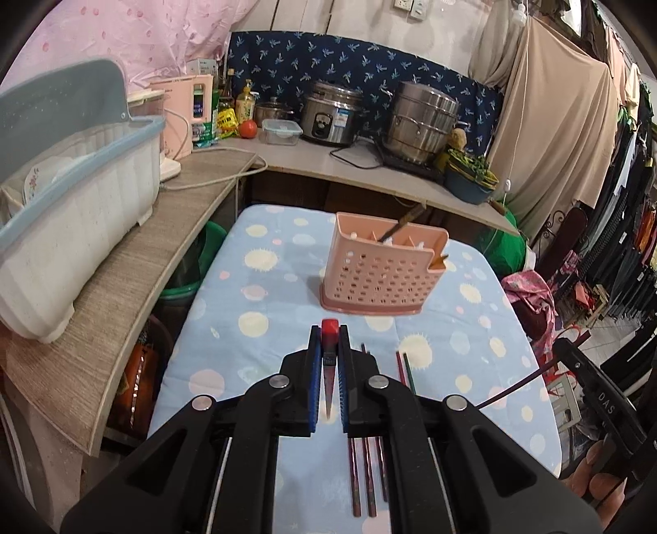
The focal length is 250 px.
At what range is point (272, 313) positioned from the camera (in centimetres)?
37.7

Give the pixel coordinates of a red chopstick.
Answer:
[329,329]

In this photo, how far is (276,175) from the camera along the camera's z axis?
0.842 meters

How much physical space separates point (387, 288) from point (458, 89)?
4.063ft

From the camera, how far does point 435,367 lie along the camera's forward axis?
35.5 cm

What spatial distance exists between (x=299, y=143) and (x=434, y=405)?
1.011m

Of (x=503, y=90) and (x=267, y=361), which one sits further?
(x=503, y=90)

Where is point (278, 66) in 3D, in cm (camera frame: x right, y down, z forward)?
(-24.8, -97.1, 92.7)

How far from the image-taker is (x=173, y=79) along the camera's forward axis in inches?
16.57

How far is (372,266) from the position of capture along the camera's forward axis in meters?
0.347

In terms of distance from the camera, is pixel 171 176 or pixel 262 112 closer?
pixel 171 176

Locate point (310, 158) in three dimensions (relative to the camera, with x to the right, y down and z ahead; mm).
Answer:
(-65, -371, 811)

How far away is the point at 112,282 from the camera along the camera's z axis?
0.263 m

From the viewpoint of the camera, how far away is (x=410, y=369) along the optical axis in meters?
0.348

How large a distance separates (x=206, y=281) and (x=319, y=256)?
220 mm

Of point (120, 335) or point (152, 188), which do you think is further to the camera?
point (152, 188)

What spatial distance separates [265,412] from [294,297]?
0.353m

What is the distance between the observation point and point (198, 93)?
0.565 meters
